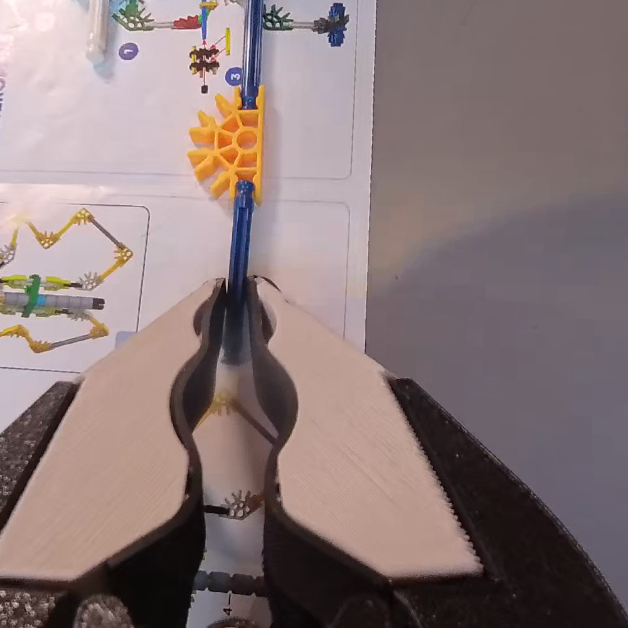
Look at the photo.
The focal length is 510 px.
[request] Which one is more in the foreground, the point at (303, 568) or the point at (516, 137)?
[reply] point at (303, 568)
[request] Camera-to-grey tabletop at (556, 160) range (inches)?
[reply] 6.6
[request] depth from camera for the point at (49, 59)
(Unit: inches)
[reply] 6.6
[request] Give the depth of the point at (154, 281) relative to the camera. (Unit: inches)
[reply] 6.0
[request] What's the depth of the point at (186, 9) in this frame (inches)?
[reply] 6.9
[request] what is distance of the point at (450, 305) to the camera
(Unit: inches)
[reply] 6.1
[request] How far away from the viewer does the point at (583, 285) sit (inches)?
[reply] 6.2
